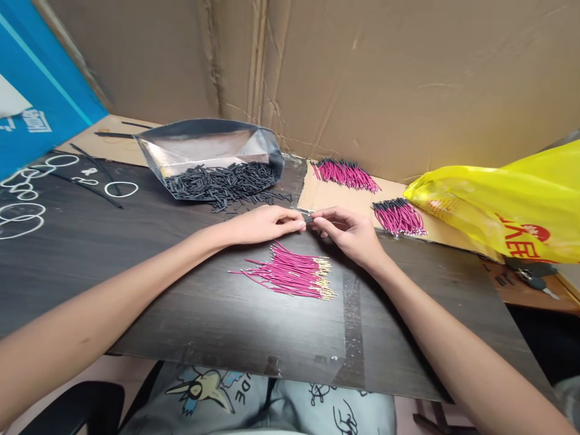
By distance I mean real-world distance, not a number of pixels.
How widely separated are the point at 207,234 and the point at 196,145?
0.234 meters

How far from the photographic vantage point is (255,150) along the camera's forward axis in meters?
0.381

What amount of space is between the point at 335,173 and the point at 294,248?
10.07 inches

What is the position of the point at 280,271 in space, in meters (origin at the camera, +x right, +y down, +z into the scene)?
(-0.013, 0.102, 0.273)

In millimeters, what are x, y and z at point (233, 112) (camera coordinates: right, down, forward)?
(-124, -308, 417)

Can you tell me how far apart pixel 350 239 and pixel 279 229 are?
0.338 ft

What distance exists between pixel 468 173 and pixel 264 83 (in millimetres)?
451

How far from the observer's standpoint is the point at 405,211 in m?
0.375

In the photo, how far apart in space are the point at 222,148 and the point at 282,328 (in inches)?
15.33

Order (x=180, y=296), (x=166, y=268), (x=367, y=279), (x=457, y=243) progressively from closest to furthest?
1. (x=166, y=268)
2. (x=180, y=296)
3. (x=367, y=279)
4. (x=457, y=243)

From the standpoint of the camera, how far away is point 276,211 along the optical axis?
0.274 m

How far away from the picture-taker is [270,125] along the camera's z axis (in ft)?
1.410

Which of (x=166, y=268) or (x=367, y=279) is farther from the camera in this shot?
(x=367, y=279)

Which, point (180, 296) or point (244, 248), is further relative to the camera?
point (244, 248)

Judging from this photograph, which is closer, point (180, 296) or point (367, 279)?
point (180, 296)

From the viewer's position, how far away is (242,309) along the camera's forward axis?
0.239 m

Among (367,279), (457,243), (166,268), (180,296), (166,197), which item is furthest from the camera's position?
(457,243)

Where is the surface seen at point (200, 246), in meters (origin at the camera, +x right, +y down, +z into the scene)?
(-0.102, 0.044, 0.217)

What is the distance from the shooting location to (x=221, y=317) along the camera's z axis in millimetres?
229

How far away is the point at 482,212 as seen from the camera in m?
0.366

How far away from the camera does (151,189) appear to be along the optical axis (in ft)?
1.122

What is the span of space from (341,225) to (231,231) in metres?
0.189

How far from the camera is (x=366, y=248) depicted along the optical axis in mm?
269
